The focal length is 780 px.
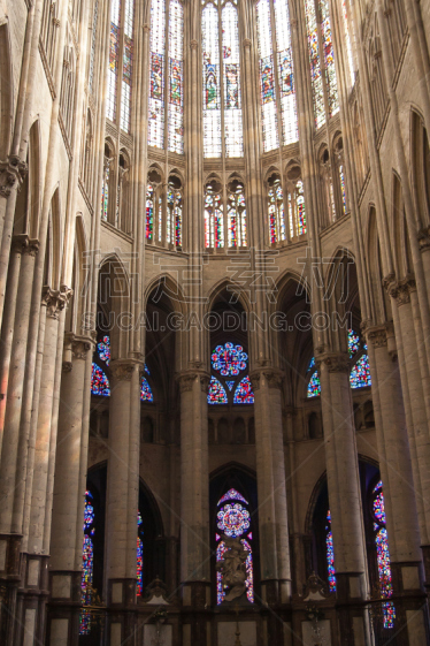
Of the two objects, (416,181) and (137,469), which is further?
(137,469)

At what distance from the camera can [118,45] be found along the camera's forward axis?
102ft

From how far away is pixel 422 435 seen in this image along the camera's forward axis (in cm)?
1989

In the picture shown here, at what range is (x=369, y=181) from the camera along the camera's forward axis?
2515 cm

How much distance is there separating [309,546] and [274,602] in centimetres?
639

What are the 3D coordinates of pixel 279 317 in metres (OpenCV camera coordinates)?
(2.56, -0.23, 30.90)

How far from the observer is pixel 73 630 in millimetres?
21530

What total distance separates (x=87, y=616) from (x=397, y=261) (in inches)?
645

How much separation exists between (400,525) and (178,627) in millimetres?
8733

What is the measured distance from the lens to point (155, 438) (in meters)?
34.2

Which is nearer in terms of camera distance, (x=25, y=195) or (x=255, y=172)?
(x=25, y=195)

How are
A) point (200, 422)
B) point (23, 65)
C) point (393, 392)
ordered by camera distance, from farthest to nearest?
point (200, 422) > point (393, 392) > point (23, 65)

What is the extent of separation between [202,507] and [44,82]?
49.3 ft

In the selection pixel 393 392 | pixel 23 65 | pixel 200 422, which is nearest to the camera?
pixel 23 65

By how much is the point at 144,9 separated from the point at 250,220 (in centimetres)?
1031

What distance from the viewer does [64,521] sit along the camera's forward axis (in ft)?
73.6

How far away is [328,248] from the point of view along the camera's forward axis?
28817 millimetres

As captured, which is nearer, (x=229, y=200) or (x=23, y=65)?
(x=23, y=65)

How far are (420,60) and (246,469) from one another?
21.1 metres

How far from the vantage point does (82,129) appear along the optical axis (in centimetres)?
2429

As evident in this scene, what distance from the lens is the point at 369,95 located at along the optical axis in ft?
79.4

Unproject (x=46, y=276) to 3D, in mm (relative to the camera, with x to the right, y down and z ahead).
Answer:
(-4584, -1255, 21314)

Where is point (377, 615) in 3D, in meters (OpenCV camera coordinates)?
(5.02, 9.00, 24.55)
